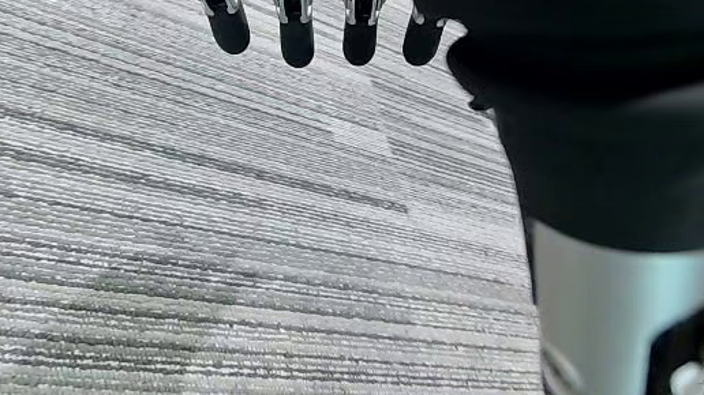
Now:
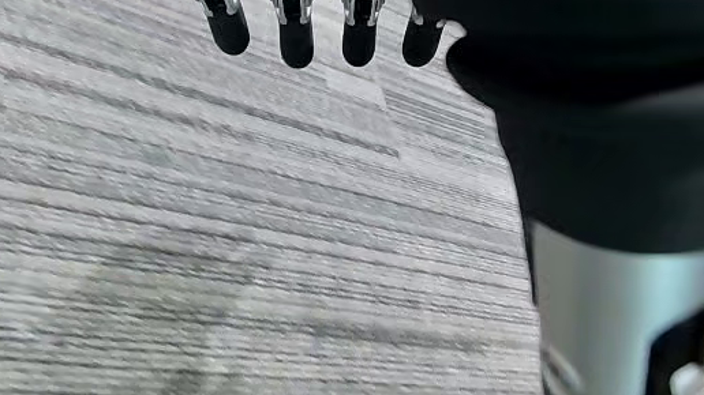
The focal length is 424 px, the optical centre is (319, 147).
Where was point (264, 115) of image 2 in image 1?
[274, 178]
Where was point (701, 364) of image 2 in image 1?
on the gripper
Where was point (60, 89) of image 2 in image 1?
[69, 167]
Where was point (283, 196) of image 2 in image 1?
[297, 269]
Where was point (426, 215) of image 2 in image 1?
[438, 277]
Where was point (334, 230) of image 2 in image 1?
[350, 304]
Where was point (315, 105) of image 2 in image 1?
[323, 162]
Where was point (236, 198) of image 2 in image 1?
[251, 276]
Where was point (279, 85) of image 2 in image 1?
[287, 142]
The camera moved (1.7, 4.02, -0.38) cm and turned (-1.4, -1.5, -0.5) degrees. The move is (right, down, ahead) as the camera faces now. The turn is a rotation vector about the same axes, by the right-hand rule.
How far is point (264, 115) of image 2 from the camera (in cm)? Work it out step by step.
Match in image 1: (274, 178)
Lens distortion: small
With the camera's turn undone = (274, 178) rotated by (1.4, 1.5, 0.5) degrees = (285, 167)
Disparity in y = 167 - 115 = 52 px
Pixels from centre = 167 - 147 = 20 px
Depth = (focal length * move down - pixels from centre * move ahead) / disparity = (424 * 4.02 - 20 * (-0.38)) / 52 = (1704.48 - (-7.6)) / 52 = 1712.08 / 52 = 32.9 cm
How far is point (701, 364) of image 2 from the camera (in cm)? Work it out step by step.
Match in image 1: it moves with the camera, so can't triangulate
Depth ≈ 6.7 cm
